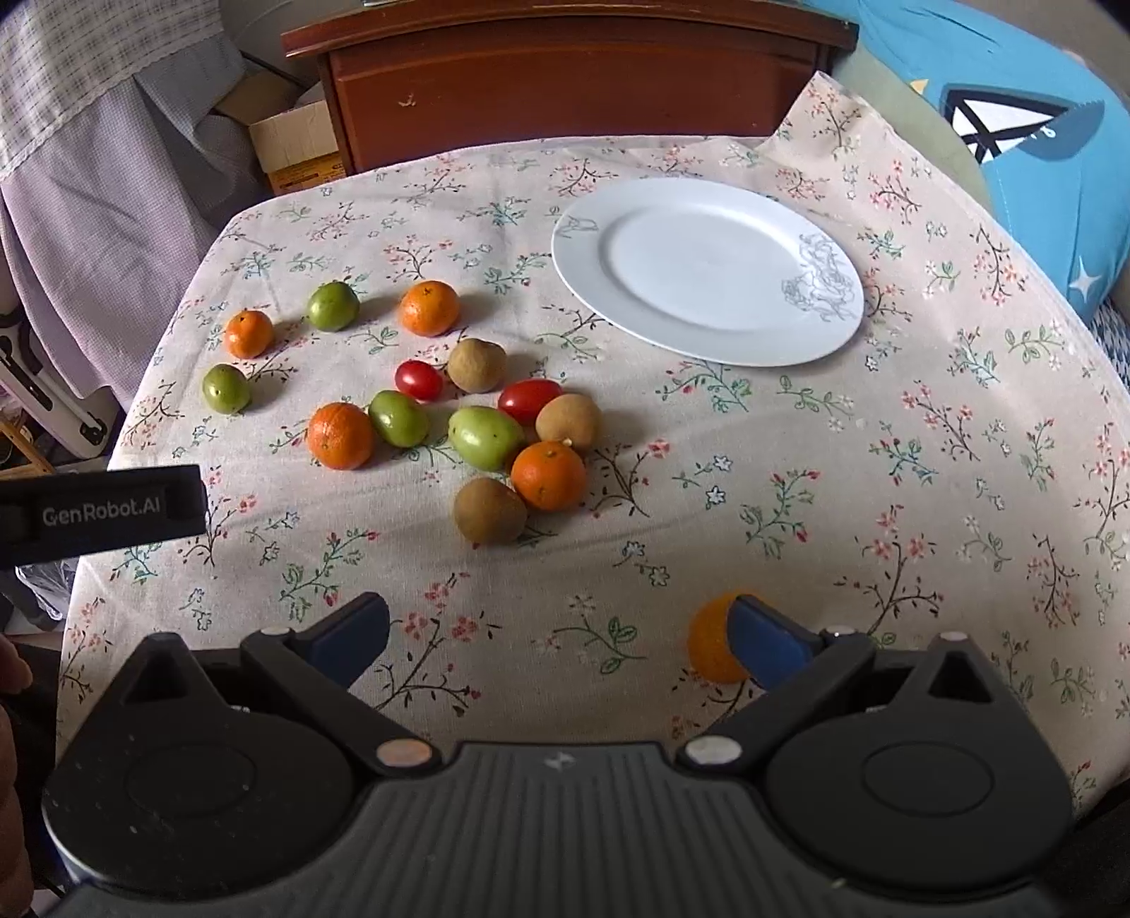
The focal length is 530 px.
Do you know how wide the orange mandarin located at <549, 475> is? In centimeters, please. 3.1 cm
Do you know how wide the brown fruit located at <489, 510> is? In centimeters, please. 3.0 cm
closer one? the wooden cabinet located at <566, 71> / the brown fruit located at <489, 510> The brown fruit
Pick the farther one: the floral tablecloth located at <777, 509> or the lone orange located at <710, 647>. The floral tablecloth
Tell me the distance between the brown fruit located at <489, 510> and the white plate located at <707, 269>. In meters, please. 0.217 m
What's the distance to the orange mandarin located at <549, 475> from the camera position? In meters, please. 0.207 m
